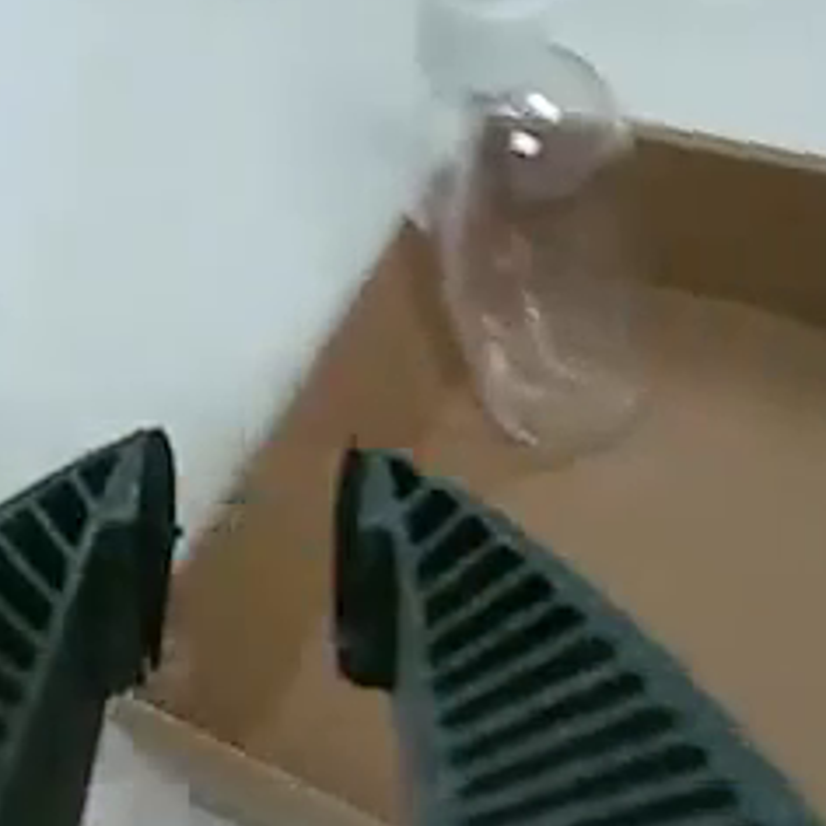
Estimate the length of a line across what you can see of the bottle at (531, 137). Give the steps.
Actual span ≈ 3.4 cm
Edges: (440, 140), (629, 134)
Span in the image = √((629 - 440)² + (140 - 134)²) = 189 px
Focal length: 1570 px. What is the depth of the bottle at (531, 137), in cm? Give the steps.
Distance = focal length · actual span / span in the image = 1570 · 3.4 / 189 = 28.2 cm
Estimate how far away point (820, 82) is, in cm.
37.9
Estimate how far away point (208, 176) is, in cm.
42.3
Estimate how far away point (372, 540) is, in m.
0.122
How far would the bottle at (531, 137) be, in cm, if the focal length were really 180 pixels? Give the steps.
Distance = focal length · actual span / span in the image = 180 · 3.4 / 189 = 3.2 cm
